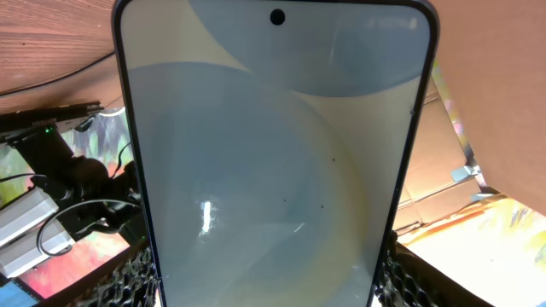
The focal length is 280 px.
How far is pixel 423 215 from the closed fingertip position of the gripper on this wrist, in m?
1.038

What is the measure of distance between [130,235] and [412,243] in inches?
36.65

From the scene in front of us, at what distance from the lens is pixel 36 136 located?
43.6cm

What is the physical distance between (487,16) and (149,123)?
653 millimetres

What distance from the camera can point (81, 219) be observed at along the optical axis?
464 millimetres

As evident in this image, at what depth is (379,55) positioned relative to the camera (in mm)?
64

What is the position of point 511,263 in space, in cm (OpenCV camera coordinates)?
(84.4, 38.8, 97.4)

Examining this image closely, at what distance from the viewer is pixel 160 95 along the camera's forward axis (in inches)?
2.72

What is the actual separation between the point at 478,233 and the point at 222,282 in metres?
1.159

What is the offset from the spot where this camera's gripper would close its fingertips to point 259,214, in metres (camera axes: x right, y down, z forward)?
(-0.003, -0.016, -0.013)

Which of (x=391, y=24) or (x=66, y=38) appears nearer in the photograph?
(x=391, y=24)

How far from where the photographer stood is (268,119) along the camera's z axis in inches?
2.81

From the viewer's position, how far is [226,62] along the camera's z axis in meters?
0.066

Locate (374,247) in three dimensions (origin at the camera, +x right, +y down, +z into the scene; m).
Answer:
(0.032, 0.030, 0.087)

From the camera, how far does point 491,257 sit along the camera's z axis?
3.208ft

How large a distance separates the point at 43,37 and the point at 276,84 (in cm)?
35.0

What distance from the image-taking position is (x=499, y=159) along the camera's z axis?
72.8 centimetres

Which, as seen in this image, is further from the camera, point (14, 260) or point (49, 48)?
point (14, 260)

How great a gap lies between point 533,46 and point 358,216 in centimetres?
56.5

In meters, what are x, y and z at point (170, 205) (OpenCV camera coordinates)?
(-0.030, 0.015, 0.081)

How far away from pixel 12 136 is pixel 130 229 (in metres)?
0.225

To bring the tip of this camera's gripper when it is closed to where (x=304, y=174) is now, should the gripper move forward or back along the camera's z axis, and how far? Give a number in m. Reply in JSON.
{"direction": "back", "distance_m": 0.018}

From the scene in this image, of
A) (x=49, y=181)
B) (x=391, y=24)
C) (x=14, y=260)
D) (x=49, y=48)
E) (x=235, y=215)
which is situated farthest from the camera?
(x=14, y=260)

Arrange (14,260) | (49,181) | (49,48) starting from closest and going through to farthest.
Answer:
1. (49,48)
2. (49,181)
3. (14,260)

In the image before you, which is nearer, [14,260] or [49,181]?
[49,181]

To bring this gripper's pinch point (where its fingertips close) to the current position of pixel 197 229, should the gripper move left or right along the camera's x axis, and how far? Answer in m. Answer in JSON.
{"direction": "left", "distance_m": 0.022}

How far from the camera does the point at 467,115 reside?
771mm
